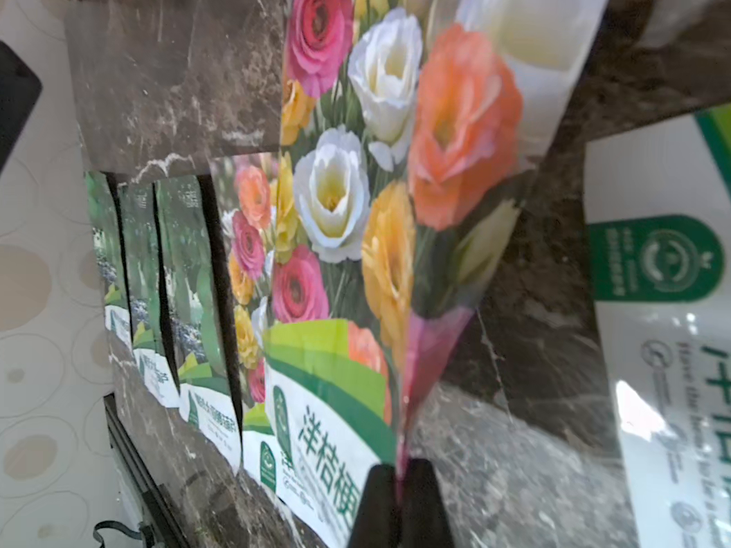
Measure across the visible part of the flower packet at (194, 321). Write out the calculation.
True size ≈ 17.4 cm
Edges: (173, 178), (213, 443)
Size in the image = sqrt((213 - 173)^2 + (443 - 178)^2) = 268 px
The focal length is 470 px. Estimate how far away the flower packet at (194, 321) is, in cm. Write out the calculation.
Distance from the camera = focal length * true size / size in the image = 470 * 17.4 / 268 = 30.5 cm
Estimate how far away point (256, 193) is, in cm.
22.9
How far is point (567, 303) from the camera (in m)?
0.115
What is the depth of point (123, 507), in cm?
65.7
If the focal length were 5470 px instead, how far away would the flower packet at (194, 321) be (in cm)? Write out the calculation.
Distance from the camera = focal length * true size / size in the image = 5470 * 17.4 / 268 = 355.1 cm
